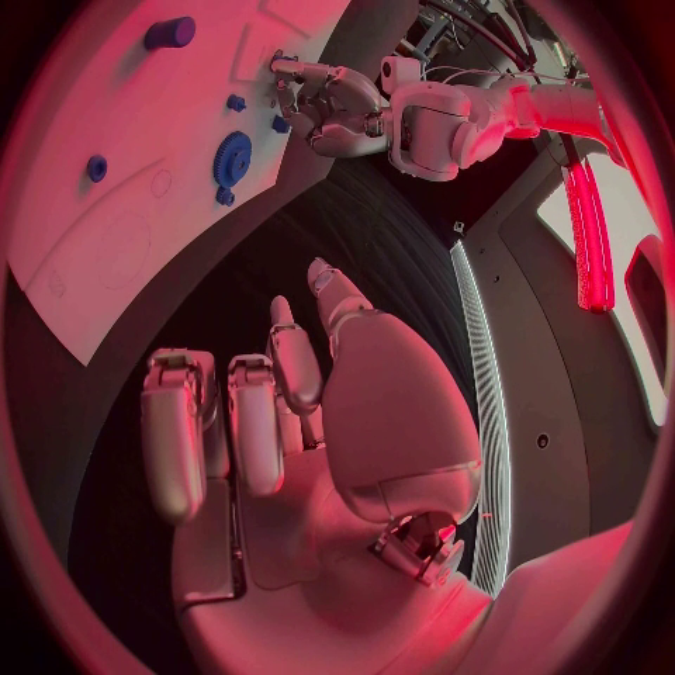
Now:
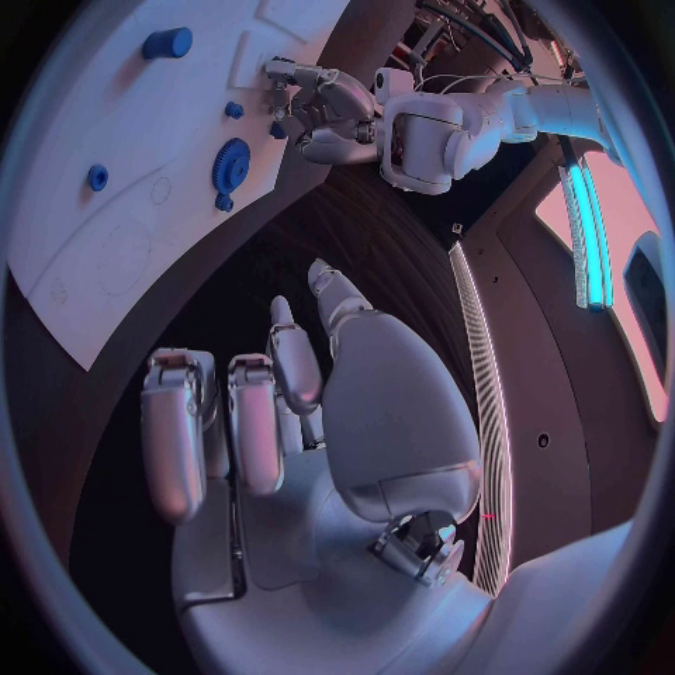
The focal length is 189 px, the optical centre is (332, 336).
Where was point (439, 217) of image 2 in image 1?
[441, 215]
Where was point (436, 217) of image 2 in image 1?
[438, 215]
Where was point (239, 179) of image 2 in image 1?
[241, 173]
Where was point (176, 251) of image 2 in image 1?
[176, 245]
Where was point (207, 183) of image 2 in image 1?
[208, 176]
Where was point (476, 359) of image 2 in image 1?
[476, 356]
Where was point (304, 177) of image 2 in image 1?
[306, 173]
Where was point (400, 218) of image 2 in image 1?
[401, 216]
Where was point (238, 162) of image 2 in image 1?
[239, 155]
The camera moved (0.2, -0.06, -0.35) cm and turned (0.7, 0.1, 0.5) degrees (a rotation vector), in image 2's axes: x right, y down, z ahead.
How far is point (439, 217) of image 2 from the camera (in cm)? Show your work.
In image 1: (441, 215)
Lens distortion: too large to triangulate
Estimated depth ≈ 224.4 cm
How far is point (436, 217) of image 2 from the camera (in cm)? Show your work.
In image 1: (438, 215)
Lens distortion: too large to triangulate
Estimated depth ≈ 225.2 cm
